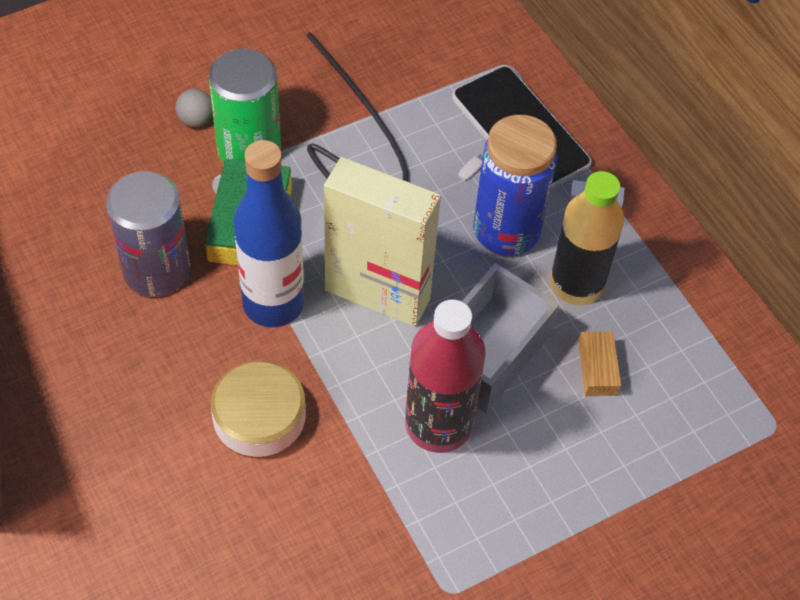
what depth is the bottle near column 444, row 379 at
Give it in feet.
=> 3.9 ft
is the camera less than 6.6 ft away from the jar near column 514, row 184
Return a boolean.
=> true
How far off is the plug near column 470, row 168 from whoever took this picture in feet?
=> 4.8 ft
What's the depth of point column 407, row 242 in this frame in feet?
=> 4.1 ft
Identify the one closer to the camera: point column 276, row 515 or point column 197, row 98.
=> point column 276, row 515
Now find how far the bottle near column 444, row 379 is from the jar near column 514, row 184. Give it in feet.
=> 0.7 ft
